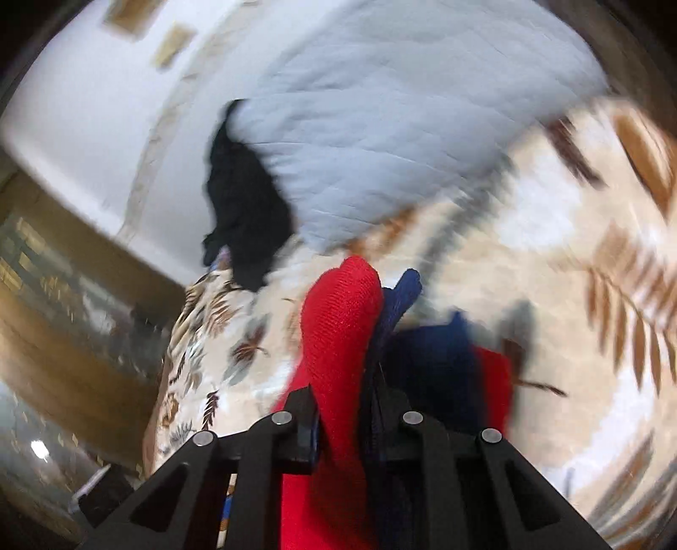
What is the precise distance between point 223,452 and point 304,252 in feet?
1.42

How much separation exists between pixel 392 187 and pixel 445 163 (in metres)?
0.07

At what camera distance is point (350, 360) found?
90mm

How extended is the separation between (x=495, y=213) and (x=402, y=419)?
248mm

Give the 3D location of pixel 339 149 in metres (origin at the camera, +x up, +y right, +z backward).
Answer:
(0.194, -0.005, -0.299)

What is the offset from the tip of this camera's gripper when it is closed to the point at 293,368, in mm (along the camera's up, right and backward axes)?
(-59, -68, -210)

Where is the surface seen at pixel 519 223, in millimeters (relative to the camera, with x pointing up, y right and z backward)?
(73, 174, -206)

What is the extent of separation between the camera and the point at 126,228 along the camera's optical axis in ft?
3.34

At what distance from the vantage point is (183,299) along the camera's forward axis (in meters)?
1.28

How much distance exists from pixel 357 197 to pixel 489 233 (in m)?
0.17

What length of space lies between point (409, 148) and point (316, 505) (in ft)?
1.08

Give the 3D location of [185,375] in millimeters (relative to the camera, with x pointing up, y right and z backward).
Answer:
(-216, -441, -610)

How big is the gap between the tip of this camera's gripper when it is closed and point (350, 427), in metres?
0.05

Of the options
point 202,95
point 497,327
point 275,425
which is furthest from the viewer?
point 202,95

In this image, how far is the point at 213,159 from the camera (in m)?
0.62

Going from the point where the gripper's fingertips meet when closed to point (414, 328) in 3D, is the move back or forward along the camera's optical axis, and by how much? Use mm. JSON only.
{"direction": "forward", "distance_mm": 109}

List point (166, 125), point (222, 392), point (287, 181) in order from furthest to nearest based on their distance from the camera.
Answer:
point (166, 125)
point (222, 392)
point (287, 181)

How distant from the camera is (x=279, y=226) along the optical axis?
1.755 feet

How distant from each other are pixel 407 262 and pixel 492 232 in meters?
0.11

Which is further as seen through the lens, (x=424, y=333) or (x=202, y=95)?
(x=202, y=95)

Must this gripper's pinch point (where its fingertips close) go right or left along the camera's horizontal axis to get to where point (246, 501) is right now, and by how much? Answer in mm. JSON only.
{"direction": "left", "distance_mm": 24}

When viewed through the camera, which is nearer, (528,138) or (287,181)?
(528,138)

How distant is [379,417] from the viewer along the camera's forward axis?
0.267 feet

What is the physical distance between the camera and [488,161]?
9.57 inches

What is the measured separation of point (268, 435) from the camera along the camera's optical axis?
6.9 centimetres

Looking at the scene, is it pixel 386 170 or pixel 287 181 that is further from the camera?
pixel 287 181

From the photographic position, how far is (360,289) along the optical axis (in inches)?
3.89
